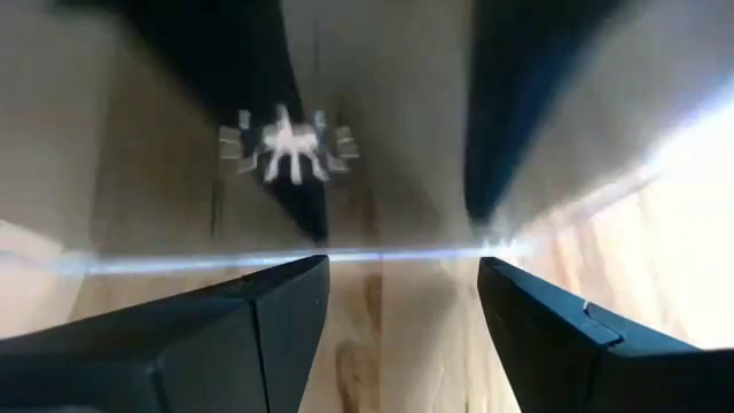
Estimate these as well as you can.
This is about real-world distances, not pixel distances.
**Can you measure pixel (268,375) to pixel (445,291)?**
7 cm.

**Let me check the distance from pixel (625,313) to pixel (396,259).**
7 cm.

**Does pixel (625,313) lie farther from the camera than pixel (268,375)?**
Yes.

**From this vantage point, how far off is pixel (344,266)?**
12 cm.

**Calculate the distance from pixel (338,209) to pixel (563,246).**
8 cm.

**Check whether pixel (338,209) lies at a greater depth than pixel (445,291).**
No.

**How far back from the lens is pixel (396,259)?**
12 cm.

